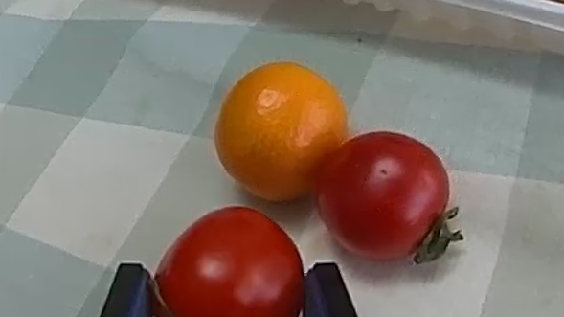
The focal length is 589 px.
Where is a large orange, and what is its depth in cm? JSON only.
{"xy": [282, 130], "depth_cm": 15.0}
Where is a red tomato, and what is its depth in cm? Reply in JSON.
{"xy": [229, 277], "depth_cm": 11.0}
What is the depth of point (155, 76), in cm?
22.8
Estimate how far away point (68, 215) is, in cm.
19.6
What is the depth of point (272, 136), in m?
0.151
